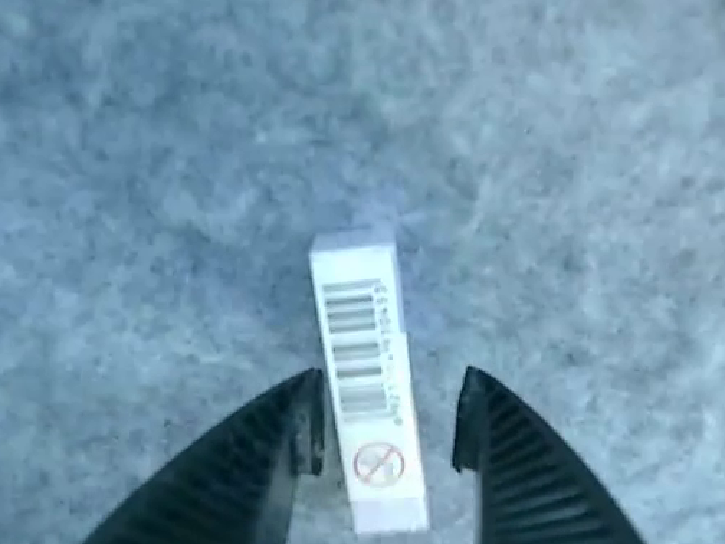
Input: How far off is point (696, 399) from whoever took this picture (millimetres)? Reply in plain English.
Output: It's roughly 135 mm from the lens.
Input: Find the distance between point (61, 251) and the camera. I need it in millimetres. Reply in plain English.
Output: Maybe 132 mm.
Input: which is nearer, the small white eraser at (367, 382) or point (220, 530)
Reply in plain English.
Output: Point (220, 530) is closer to the camera.
